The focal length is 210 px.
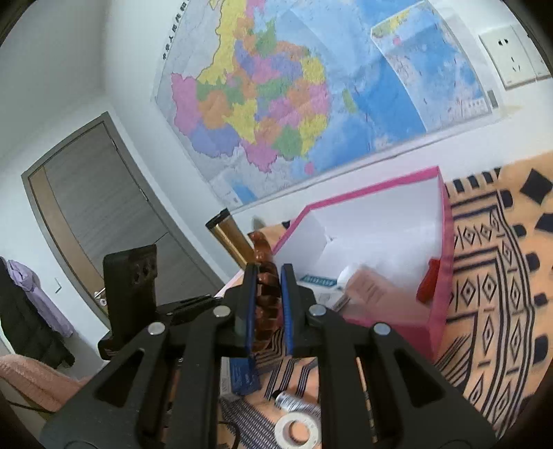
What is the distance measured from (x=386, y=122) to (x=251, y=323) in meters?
0.363

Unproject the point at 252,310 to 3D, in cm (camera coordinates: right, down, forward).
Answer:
(-0.7, 3.8, 8.2)

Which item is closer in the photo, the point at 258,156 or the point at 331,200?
the point at 331,200

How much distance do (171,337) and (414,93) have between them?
39.1cm

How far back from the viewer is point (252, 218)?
2.609 ft

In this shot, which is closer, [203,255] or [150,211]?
[150,211]

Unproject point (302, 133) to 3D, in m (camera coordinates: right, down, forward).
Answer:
(0.073, -0.180, 0.427)

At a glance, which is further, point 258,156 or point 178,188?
point 178,188

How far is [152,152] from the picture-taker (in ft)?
3.690

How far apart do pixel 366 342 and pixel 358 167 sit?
386 millimetres

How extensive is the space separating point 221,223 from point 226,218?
0.076 ft

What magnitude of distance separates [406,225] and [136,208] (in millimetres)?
1570

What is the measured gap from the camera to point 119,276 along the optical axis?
0.135 metres

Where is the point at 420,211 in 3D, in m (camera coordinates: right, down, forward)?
(0.255, -0.010, 0.292)

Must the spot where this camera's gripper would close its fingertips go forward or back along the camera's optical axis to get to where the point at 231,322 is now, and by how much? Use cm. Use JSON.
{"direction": "back", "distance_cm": 5.4}

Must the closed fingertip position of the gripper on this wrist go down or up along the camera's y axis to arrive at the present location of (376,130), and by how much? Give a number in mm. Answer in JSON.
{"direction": "up", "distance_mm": 189}

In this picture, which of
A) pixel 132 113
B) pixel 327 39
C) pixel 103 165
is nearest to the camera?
pixel 327 39

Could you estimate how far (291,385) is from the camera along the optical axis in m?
0.224

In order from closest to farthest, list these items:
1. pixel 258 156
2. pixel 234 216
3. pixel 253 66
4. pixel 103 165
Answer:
pixel 253 66 < pixel 258 156 < pixel 234 216 < pixel 103 165

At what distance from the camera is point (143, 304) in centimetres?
16.3

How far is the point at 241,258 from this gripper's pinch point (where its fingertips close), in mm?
518

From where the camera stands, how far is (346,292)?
0.289m

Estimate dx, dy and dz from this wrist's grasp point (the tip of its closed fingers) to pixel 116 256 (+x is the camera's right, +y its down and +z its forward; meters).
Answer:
(-0.123, -0.005, 0.008)

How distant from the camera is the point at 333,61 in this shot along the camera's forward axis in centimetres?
28.2

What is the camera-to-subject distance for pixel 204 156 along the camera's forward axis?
74.8 centimetres

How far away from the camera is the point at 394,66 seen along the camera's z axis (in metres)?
0.223

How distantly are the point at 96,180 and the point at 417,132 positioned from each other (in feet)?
5.775
